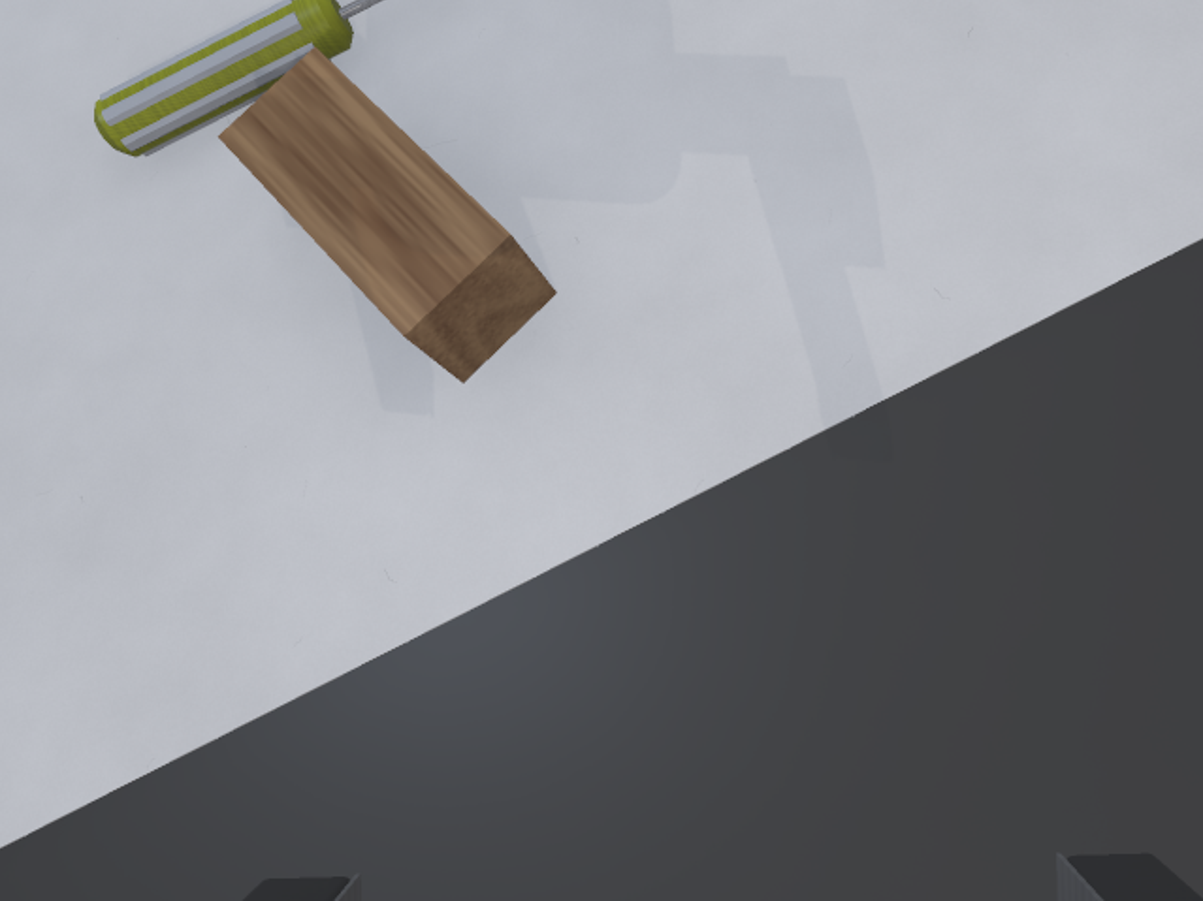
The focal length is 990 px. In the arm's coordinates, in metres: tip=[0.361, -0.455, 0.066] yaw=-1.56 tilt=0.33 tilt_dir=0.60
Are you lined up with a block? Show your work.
Block: at (388, 215)
Spot straight below the gripper: (788, 830)
Error right in the image ≈ -0.084 m
Error up in the image ≈ 0.142 m
Image right, in the arm's axes = (cos(yaw), sin(yaw)) = (cos(-1.56), sin(-1.56)) = (0.011, -1.000)
Image up, in the arm's axes = (-sin(yaw), cos(yaw)) = (1.000, 0.011)
Move = error right × image right + error up × image up = -0.084 × (0.011, -1.000) + 0.142 × (1.000, 0.011) = (0.141, 0.086) m
New position = tip + move = (0.361, -0.455) + (0.141, 0.086) = (0.502, -0.369) m
Length of the move = √(0.141² + 0.086²) = 0.165 m
Lined up (within 0.02 m)? 0.165 ≥ 0.02, so no
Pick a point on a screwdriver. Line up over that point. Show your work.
Screwdriver: at (221, 74)
Spot straight below the gripper: (788, 830)
Error right in the image ≈ -0.150 m
Error up in the image ≈ 0.204 m
Image right, in the arm's axes = (cos(yaw), sin(yaw)) = (cos(-1.56), sin(-1.56)) = (0.011, -1.000)
Image up, in the arm's axes = (-sin(yaw), cos(yaw)) = (1.000, 0.011)
Move = error right × image right + error up × image up = -0.150 × (0.011, -1.000) + 0.204 × (1.000, 0.011) = (0.202, 0.152) m
New position = tip + move = (0.361, -0.455) + (0.202, 0.152) = (0.563, -0.303) m
Length of the move = √(0.202² + 0.152²) = 0.253 m
Lined up before moving (within 0.02 m)? 0.253 ≥ 0.02, so no
